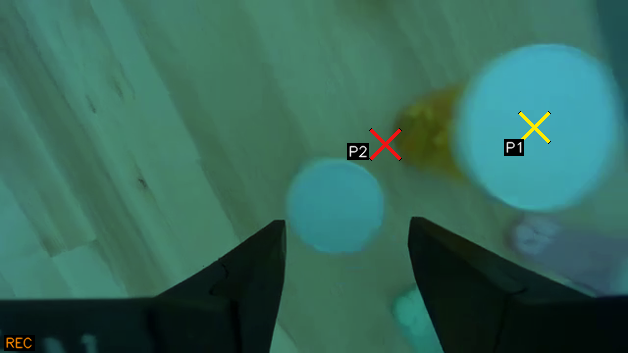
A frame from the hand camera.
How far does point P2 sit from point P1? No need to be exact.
7 centimeters
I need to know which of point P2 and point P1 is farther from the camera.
Point P2
